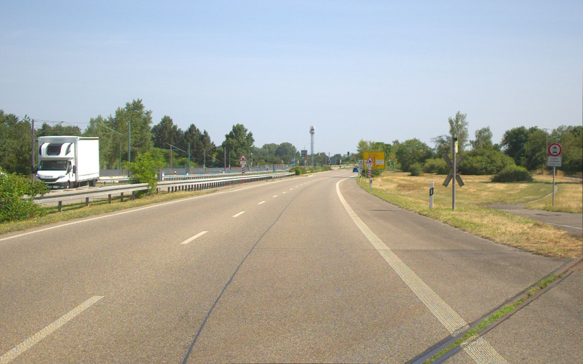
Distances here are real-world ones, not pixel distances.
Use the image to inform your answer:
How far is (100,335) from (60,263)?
607 centimetres

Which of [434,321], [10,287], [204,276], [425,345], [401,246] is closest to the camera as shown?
[425,345]

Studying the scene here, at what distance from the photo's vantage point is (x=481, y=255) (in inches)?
647

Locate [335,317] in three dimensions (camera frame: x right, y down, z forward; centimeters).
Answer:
(42, 129, 973)

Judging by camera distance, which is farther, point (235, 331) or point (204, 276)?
point (204, 276)

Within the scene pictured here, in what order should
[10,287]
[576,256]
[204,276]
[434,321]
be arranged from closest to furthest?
1. [434,321]
2. [10,287]
3. [204,276]
4. [576,256]

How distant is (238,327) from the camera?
9.13m

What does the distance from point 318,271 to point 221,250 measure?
3459 millimetres

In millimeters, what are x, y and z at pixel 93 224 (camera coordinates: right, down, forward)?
(-4421, 1032, 23490)

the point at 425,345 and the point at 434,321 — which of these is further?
the point at 434,321

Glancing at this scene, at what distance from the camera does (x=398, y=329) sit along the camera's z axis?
9.07m

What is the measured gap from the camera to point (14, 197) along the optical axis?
27.9 m

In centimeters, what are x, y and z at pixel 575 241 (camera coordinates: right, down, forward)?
(547, 121, 1993)

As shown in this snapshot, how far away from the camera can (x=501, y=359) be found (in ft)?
25.5

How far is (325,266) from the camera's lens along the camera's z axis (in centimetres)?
1425

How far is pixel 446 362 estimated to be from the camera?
771 centimetres

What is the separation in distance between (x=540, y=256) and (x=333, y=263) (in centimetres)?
351

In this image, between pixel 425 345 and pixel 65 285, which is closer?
pixel 425 345

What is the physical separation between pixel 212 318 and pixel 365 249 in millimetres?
7837

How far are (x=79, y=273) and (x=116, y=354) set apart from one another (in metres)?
5.73

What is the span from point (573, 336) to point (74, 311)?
4631 mm

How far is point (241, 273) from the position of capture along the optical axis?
13391 millimetres

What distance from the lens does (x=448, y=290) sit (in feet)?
38.6
